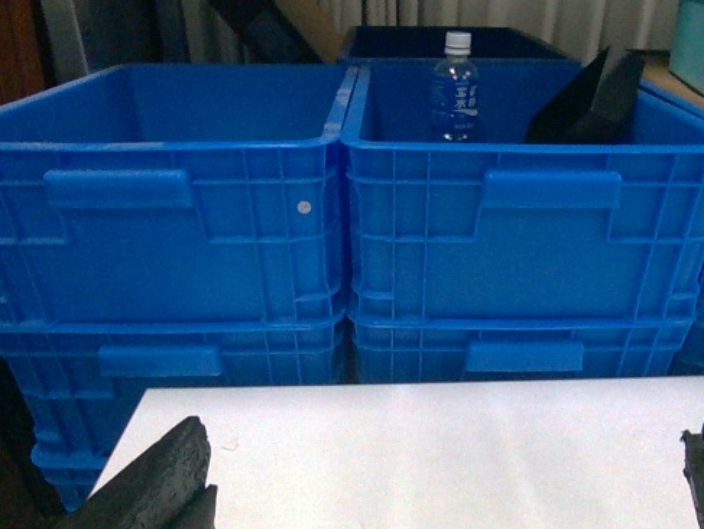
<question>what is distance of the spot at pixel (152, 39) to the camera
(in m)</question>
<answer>About 1.079 m</answer>
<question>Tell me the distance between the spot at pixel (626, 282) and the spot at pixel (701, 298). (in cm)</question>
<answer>About 10.5 cm</answer>
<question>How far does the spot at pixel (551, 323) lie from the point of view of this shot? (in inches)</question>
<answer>About 19.5 in</answer>
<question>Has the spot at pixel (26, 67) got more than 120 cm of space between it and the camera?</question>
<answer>No</answer>
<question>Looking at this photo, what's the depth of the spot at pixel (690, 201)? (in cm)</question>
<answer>About 44.4 cm</answer>
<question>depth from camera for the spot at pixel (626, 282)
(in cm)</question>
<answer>About 47.9 cm</answer>
